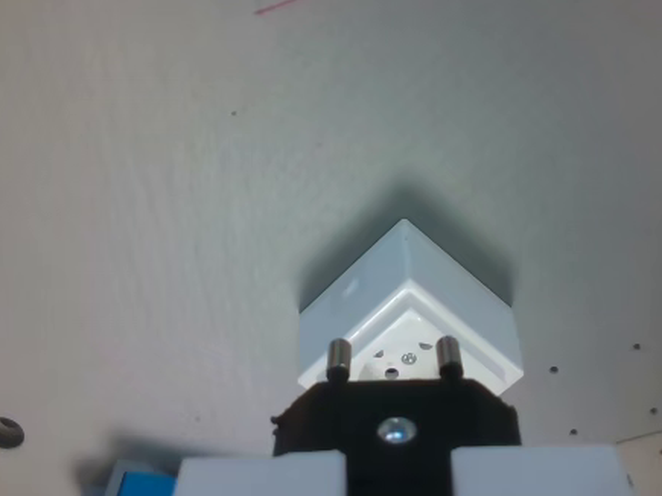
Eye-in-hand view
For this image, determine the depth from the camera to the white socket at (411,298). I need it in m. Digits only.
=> 0.331
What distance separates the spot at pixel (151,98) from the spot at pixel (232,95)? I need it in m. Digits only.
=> 0.029
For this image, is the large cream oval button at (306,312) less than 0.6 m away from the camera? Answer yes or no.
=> large cream oval button not visible
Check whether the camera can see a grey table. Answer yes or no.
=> yes
